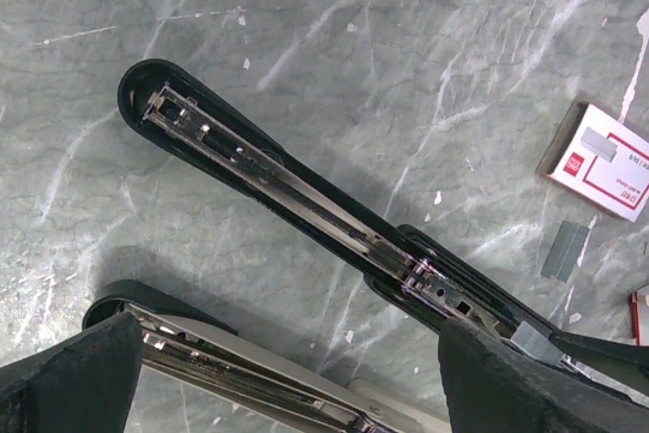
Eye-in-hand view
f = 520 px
How far away is the small red-and-white box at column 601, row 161 from the hand's fingertips (centimetres)? Return JSON. -> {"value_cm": 20.2}
